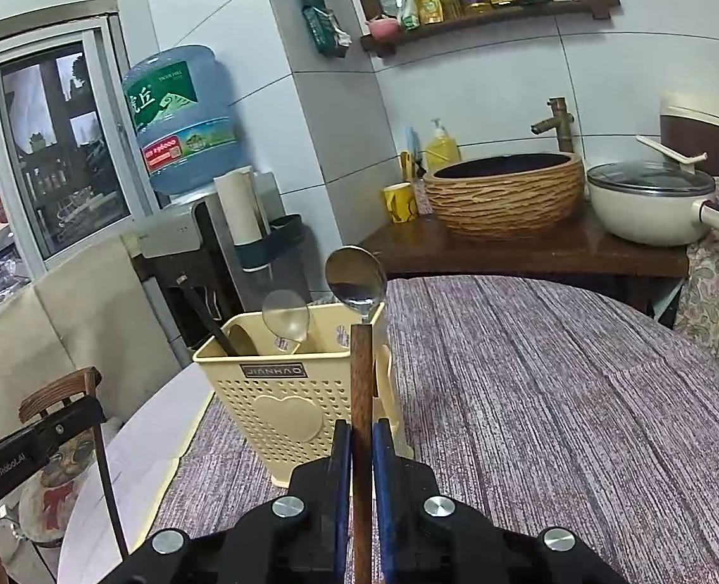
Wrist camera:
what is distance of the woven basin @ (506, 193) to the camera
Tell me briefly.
Roughly 69.6 cm from the viewpoint.
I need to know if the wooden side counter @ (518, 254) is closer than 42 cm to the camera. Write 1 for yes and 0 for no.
0
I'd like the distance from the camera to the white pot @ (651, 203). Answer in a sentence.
It's roughly 51.1 cm from the lens.
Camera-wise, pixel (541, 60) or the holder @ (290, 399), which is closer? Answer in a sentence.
That's the holder @ (290, 399).
